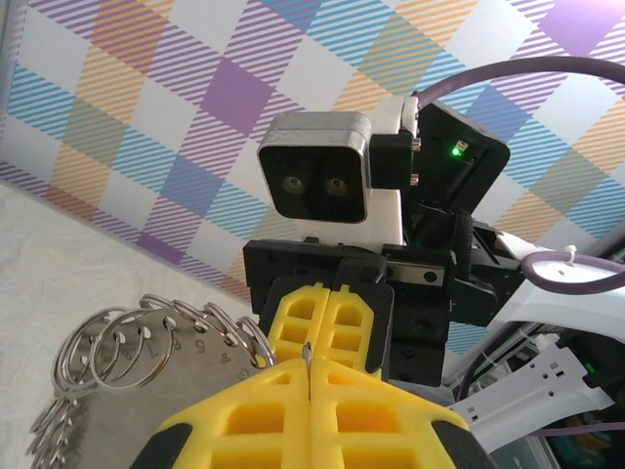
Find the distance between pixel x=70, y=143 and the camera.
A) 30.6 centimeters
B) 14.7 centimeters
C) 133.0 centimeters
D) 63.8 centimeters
D) 63.8 centimeters
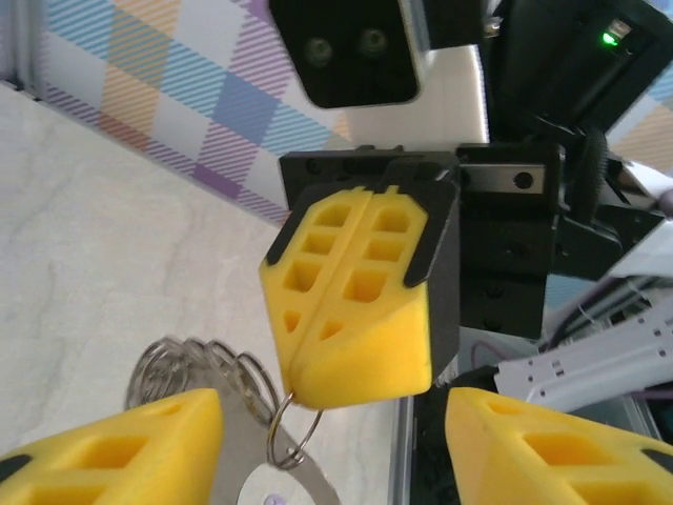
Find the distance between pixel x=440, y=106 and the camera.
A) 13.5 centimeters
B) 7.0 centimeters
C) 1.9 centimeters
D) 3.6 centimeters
A) 13.5 centimeters
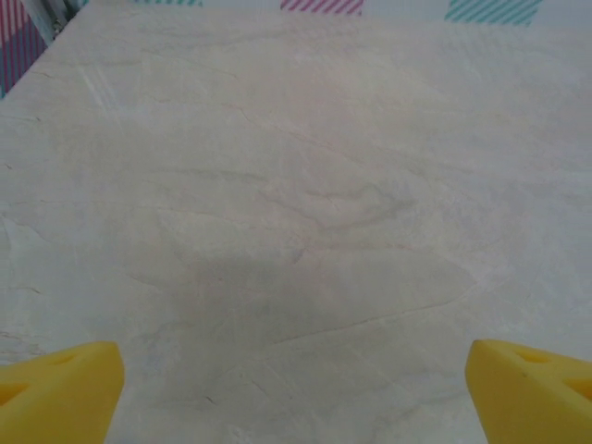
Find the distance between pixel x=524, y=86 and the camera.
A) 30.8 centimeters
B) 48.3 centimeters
A) 30.8 centimeters
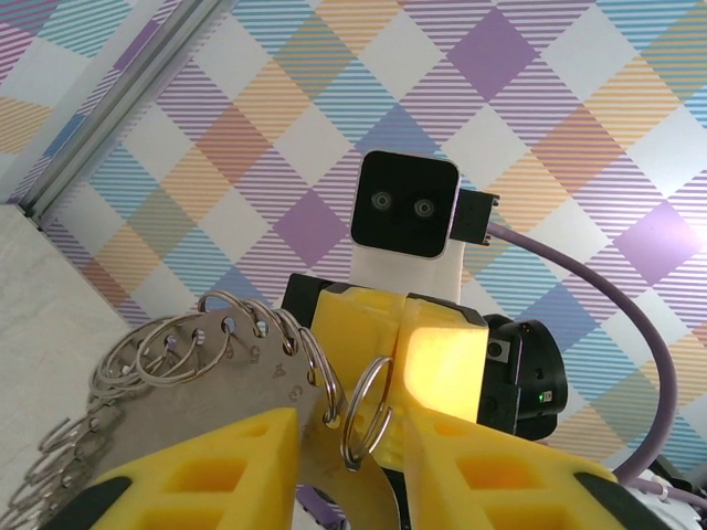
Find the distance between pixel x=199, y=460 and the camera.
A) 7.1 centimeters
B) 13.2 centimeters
A) 7.1 centimeters
